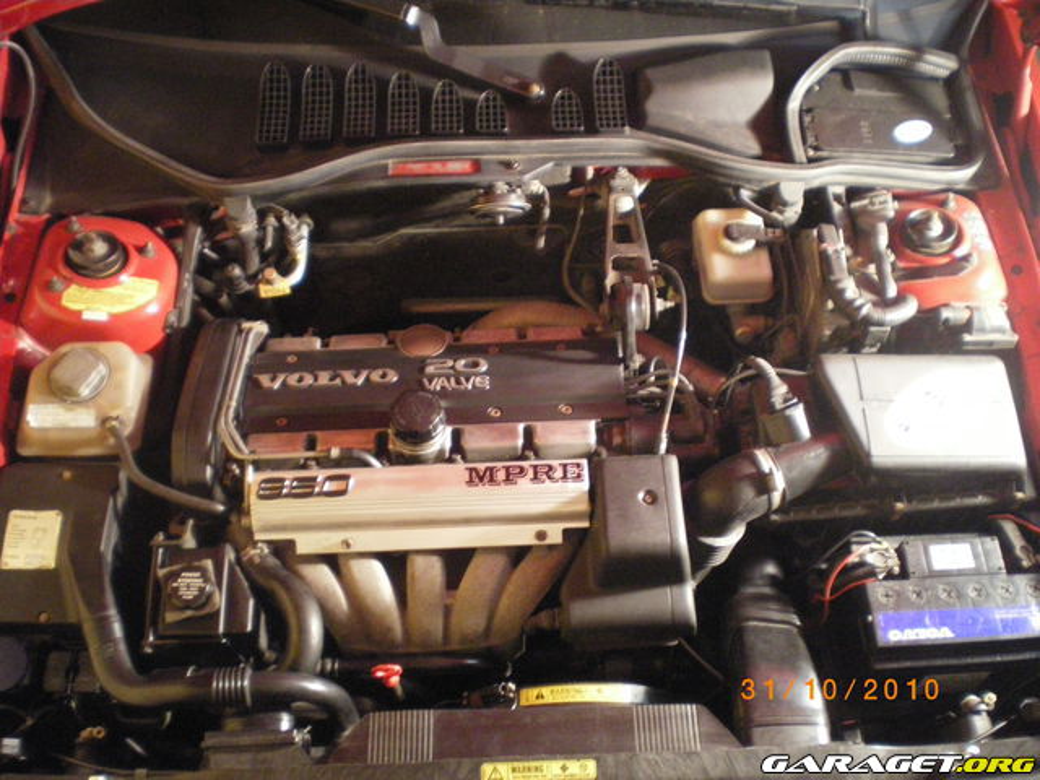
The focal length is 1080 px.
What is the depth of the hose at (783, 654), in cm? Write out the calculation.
Endpoints: (764, 558), (784, 746)
Physical size ≈ 23.3 cm
Size in the image = √((784 − 764)² + (746 − 558)²) = 189 px
Distance from the camera = focal length × physical size / size in the image = 1080 × 23.3 / 189 = 133.1 cm
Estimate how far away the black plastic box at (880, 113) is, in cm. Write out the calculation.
Endpoints: (785, 103), (950, 103)
Physical size ≈ 24.0 cm
Size in the image = 950 − 785 = 165 px
Distance from the camera = focal length × physical size / size in the image = 1080 × 24.0 / 165 = 157.1 cm
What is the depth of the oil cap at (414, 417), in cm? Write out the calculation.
Endpoints: (390, 418), (446, 418)
Physical size ≈ 6.7 cm
Size in the image = 446 − 390 = 56 px
Distance from the camera = focal length × physical size / size in the image = 1080 × 6.7 / 56 = 129.2 cm
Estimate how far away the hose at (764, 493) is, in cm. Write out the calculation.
Endpoints: (690, 559), (839, 436)
Physical size ≈ 24.8 cm
Size in the image = √((839 − 690)² + (559 − 436)²) = 193 px
Distance from the camera = focal length × physical size / size in the image = 1080 × 24.8 / 193 = 138.8 cm
